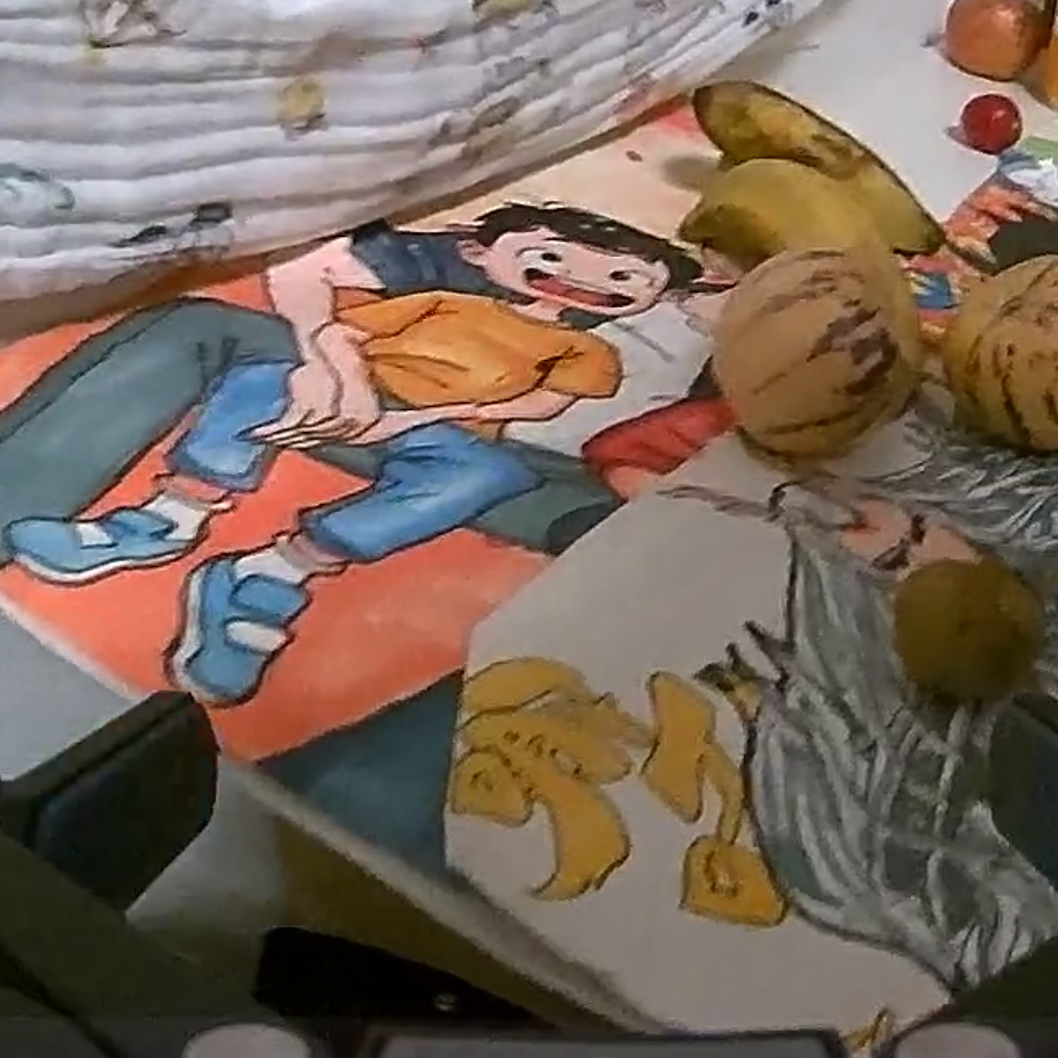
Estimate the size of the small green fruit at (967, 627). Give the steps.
Real size ≈ 2.9 cm
Edges: (963, 555), (972, 707)
Size in the image = √((972 - 963)² + (707 - 555)²) = 152 px
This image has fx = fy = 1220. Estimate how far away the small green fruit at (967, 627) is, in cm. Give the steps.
Distance from the camera = focal length × real size / size in the image = 1220 × 2.9 / 152 = 23.3 cm
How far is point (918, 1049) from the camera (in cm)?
6.0
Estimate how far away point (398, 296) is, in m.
0.36
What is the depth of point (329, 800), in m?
0.19
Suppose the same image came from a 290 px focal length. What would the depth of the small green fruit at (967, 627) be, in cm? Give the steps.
Distance from the camera = focal length × real size / size in the image = 290 × 2.9 / 152 = 5.5 cm
